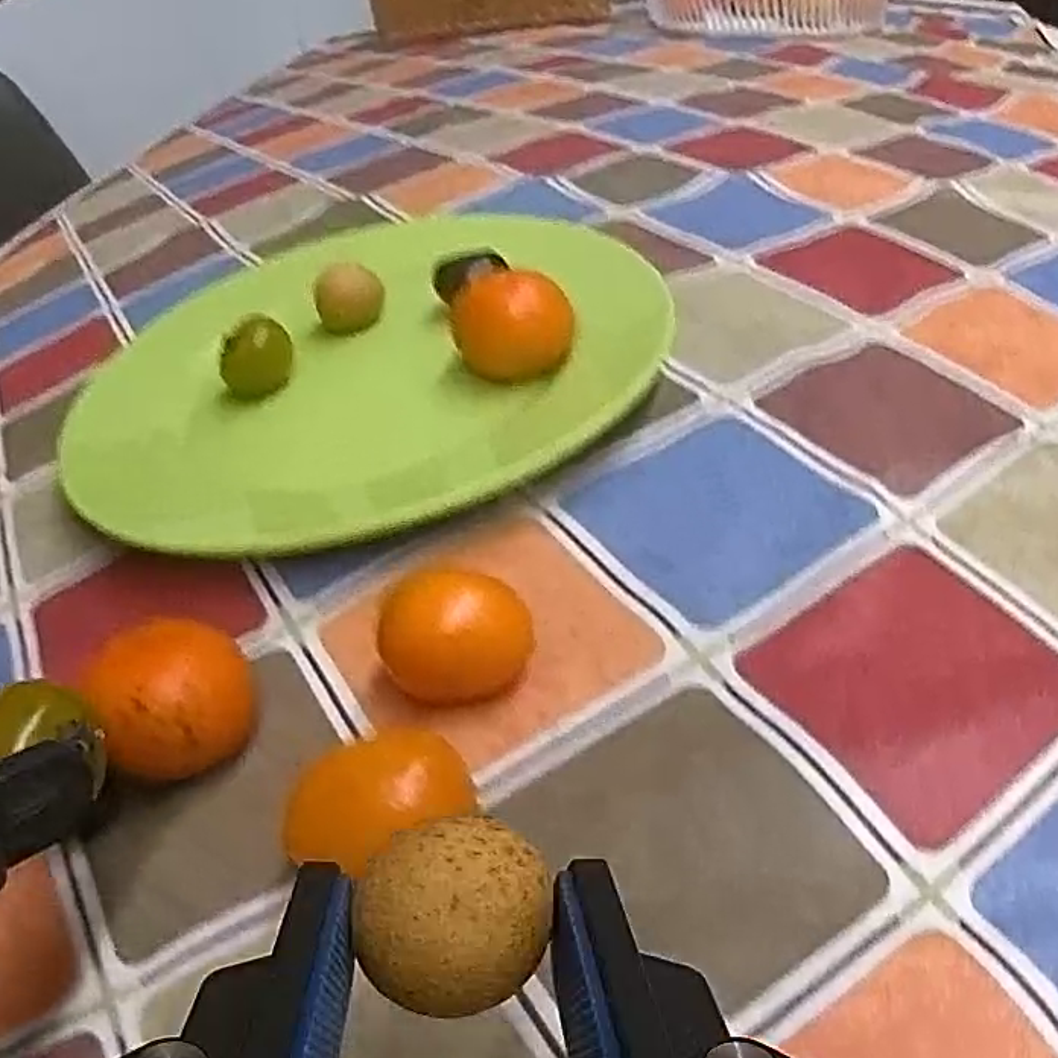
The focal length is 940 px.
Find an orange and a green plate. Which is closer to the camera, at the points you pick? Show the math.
Orange: pixel (458, 634), depth ≈ 20.3 cm
Green plate: pixel (382, 435), depth ≈ 29.8 cm
Depths: 20.3 < 29.8
Closer: orange
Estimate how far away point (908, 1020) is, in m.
0.144
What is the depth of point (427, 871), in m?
0.114
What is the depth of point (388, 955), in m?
0.113
